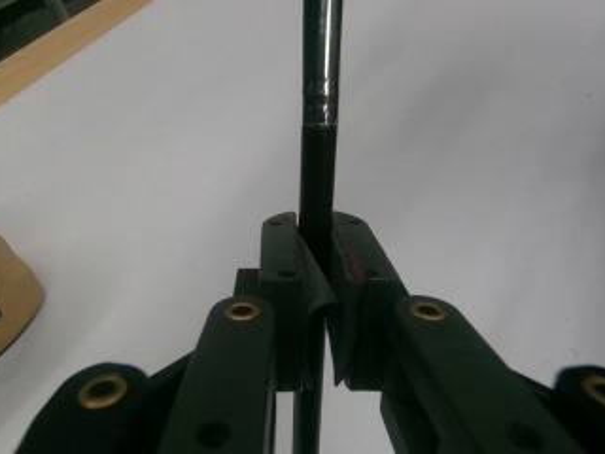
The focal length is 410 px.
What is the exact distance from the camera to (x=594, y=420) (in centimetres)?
5.5

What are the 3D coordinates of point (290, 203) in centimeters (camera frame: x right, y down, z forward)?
(-0.8, -1.5, 26.4)

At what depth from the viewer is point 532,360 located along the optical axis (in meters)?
0.209

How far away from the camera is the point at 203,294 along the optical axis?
22.6 cm

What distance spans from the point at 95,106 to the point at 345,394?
0.948 feet

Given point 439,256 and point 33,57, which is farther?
point 33,57

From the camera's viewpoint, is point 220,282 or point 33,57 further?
point 33,57

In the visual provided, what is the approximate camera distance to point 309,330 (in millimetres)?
82

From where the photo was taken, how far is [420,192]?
271 mm

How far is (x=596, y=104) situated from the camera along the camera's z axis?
0.319 m

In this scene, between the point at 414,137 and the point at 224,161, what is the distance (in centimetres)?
13.7

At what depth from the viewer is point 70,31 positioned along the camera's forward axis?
0.430m

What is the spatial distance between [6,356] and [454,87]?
1.158 feet

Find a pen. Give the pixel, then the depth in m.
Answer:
(318, 114), 0.088 m

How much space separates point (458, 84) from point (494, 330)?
0.675 ft

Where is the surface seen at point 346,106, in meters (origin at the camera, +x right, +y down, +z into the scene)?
(0.034, -0.093, 0.320)

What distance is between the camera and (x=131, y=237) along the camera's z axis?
9.73 inches

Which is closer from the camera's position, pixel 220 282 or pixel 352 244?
pixel 352 244
